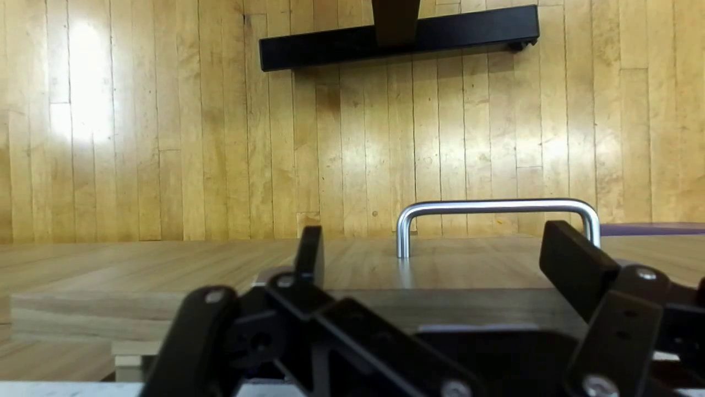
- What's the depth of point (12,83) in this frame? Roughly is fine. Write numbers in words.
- One hundred four centimetres
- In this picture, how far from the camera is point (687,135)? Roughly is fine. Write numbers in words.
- Ninety-one centimetres
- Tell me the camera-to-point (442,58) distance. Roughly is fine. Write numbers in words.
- Ninety-five centimetres
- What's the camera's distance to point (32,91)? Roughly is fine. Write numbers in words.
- One hundred three centimetres
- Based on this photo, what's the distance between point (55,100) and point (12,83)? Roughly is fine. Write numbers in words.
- Twelve centimetres
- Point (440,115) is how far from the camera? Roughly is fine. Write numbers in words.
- Ninety-five centimetres
